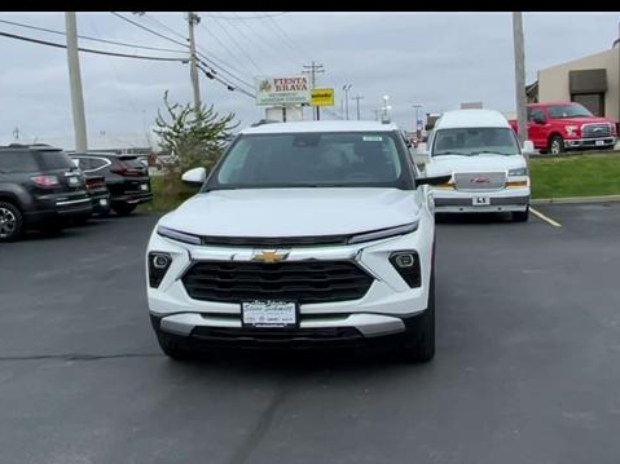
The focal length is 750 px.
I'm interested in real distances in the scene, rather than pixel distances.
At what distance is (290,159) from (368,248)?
1896 mm

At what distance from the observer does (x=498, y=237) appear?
12.1 m

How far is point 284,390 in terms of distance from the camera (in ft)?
16.0

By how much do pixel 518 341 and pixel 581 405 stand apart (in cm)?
139

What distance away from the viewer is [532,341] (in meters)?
5.89

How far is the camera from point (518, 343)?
5862 mm

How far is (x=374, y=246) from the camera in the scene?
4772 mm

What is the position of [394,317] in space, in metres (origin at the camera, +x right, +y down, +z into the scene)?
(0.54, 0.54, 4.79)

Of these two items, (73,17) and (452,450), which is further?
(73,17)

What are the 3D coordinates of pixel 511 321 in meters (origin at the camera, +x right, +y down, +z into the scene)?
(1.75, 0.78, 6.56)

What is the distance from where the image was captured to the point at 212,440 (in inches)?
162

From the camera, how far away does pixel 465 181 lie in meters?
13.5

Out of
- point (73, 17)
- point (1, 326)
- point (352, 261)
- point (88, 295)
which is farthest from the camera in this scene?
point (73, 17)

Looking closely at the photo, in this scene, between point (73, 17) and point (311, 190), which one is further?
point (73, 17)

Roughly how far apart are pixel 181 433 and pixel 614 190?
15.9 metres

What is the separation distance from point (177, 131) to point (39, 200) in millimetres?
7708

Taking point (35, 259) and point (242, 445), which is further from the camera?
point (35, 259)

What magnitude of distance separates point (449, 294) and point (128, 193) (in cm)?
1111

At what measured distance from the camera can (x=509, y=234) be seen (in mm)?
12354

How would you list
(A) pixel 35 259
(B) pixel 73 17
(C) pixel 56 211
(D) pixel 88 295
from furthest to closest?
(B) pixel 73 17 > (C) pixel 56 211 > (A) pixel 35 259 > (D) pixel 88 295

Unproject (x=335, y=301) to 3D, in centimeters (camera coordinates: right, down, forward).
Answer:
(16, 44, 474)

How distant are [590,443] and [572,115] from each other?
22131mm

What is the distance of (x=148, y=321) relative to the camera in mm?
6892
